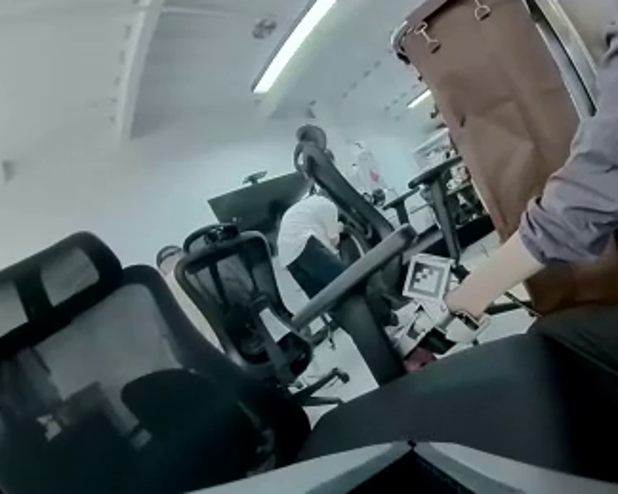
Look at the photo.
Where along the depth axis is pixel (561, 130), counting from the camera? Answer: about 0.41 m
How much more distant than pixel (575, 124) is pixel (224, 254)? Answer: about 1.01 m
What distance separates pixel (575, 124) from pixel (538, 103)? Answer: about 0.08 m
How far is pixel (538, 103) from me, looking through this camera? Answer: about 0.43 m
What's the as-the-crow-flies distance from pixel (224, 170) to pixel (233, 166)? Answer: about 0.13 m
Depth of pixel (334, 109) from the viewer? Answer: about 4.68 m
